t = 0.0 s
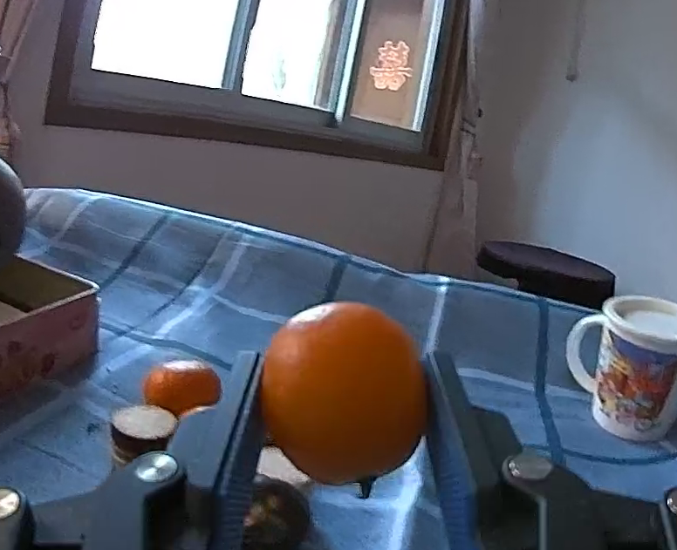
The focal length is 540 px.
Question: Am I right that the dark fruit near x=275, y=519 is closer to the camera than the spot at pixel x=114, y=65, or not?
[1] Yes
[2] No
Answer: [1] Yes

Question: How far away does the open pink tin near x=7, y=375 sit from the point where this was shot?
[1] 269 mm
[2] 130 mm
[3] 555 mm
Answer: [1] 269 mm

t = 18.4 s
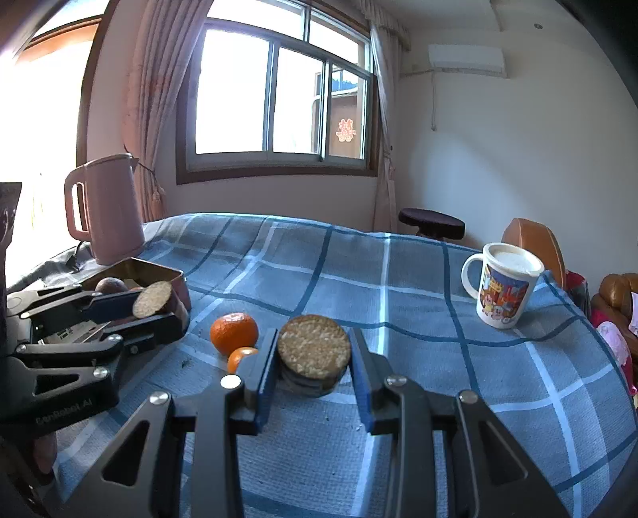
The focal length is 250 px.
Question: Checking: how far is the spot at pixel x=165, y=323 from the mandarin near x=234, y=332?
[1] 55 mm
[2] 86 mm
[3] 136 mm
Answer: [2] 86 mm

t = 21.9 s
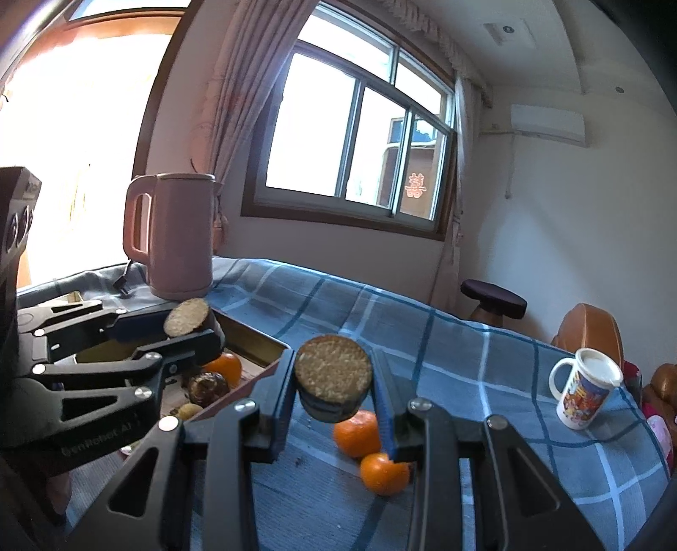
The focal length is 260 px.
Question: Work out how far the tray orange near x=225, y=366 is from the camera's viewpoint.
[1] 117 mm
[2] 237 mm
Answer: [2] 237 mm

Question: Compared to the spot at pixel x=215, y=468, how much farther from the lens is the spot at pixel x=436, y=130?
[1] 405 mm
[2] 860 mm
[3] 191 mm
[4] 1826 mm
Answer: [4] 1826 mm

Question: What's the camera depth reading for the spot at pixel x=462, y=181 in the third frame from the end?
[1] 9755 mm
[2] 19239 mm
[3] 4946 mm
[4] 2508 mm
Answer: [4] 2508 mm

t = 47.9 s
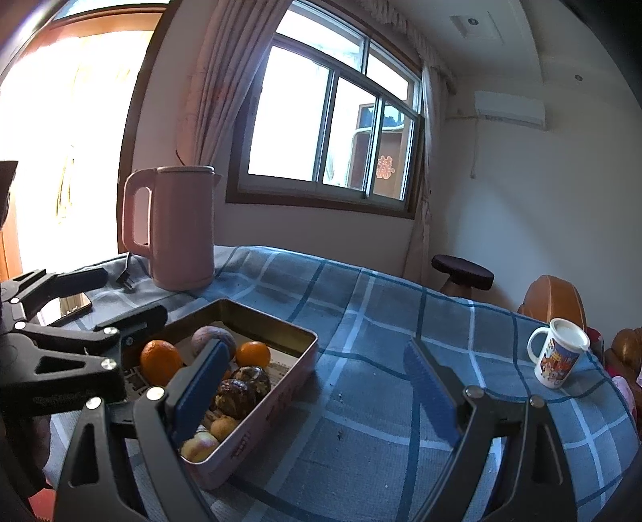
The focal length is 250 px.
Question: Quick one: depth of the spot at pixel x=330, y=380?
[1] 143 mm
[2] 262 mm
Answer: [2] 262 mm

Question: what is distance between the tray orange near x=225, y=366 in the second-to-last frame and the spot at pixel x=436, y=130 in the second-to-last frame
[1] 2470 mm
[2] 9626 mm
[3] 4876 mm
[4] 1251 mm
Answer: [1] 2470 mm

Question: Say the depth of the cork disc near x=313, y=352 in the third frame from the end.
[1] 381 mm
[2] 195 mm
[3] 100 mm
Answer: [3] 100 mm

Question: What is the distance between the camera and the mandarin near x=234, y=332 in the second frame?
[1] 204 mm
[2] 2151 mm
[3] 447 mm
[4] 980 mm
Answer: [1] 204 mm

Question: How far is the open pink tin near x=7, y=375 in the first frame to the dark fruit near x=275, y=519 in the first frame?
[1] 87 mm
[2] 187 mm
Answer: [2] 187 mm

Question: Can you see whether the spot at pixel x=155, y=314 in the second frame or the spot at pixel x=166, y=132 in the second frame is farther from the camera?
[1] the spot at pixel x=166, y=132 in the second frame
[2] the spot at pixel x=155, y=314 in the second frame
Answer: [1] the spot at pixel x=166, y=132 in the second frame

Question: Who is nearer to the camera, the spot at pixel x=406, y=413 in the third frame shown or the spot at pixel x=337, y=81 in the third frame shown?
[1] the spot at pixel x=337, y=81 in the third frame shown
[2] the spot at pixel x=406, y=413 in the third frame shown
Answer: [2] the spot at pixel x=406, y=413 in the third frame shown

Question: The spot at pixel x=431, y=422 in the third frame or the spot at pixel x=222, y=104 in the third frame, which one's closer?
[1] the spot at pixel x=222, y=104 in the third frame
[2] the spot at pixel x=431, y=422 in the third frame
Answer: [2] the spot at pixel x=431, y=422 in the third frame

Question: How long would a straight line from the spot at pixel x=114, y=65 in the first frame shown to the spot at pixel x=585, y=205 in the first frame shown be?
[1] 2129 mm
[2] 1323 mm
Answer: [1] 2129 mm

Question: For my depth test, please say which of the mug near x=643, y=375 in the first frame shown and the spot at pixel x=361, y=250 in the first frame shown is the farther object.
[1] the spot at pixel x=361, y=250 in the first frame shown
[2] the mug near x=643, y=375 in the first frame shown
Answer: [1] the spot at pixel x=361, y=250 in the first frame shown

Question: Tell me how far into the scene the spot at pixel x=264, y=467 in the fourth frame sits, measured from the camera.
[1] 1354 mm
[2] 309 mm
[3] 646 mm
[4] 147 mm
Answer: [4] 147 mm

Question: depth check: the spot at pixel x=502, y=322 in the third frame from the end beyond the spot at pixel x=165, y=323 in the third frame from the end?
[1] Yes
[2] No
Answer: [1] Yes

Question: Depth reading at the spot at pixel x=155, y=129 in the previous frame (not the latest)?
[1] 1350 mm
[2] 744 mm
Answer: [2] 744 mm

